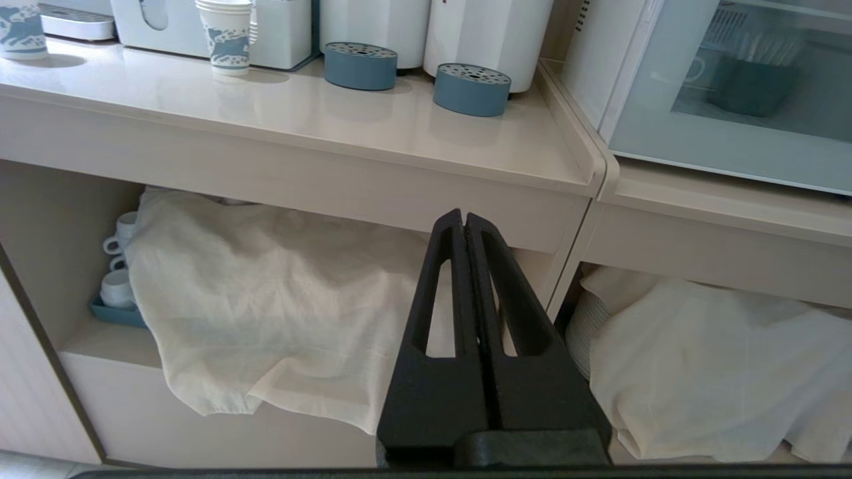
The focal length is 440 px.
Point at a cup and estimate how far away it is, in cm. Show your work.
Position in the image: (116, 291)
Edge pixels: (111, 272), (120, 308)
Apparent span = sqrt((120 - 111)^2 + (308 - 272)^2) = 37 px
Actual span ≈ 7.4 cm
Distance = focal length * actual span / apparent span = 440 * 7.4 / 37 = 88.0 cm
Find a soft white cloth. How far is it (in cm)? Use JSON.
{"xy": [273, 287], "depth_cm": 78.7}
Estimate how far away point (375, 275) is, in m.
0.77
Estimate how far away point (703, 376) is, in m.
0.77
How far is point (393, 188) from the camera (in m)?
0.54
